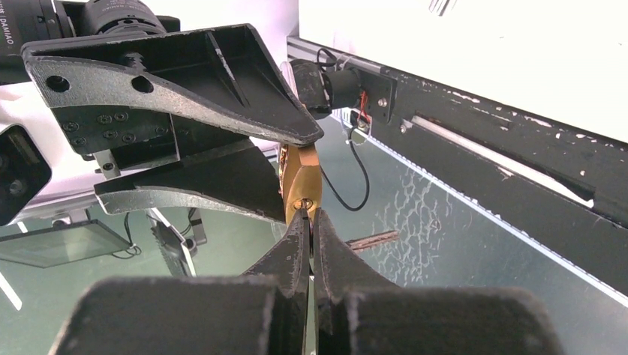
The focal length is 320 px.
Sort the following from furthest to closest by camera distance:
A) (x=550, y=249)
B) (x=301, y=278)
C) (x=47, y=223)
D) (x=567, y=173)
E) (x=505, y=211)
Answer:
(x=47, y=223), (x=505, y=211), (x=550, y=249), (x=567, y=173), (x=301, y=278)

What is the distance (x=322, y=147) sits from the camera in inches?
29.44

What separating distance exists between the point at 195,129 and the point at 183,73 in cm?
4.5

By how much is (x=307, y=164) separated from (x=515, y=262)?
34.3cm

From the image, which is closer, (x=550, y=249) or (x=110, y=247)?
(x=550, y=249)

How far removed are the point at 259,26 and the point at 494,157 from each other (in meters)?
0.60

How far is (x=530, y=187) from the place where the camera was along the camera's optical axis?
1.079 feet

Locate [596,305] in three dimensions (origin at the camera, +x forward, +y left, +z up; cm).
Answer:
(30.0, -26.6, -12.1)

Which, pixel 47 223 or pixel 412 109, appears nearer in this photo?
pixel 412 109

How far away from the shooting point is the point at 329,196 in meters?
0.78

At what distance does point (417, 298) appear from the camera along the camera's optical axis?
0.03 metres

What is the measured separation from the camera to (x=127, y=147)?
0.655ft

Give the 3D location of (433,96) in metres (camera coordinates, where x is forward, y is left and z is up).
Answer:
(0.419, -0.155, 0.106)

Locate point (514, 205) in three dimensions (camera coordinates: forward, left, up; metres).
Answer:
(0.349, -0.218, -0.031)

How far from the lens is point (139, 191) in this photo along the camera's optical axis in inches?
7.43

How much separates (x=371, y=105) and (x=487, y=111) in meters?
0.21

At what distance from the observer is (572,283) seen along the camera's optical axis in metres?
0.31

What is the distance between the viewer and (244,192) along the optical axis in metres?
0.19

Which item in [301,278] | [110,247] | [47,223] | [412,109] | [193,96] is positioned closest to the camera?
[301,278]

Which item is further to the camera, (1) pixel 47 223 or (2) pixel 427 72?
(1) pixel 47 223

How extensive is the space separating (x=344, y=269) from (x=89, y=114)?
0.15m

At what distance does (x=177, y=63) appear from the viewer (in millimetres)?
162

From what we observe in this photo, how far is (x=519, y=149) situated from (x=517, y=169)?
22 millimetres
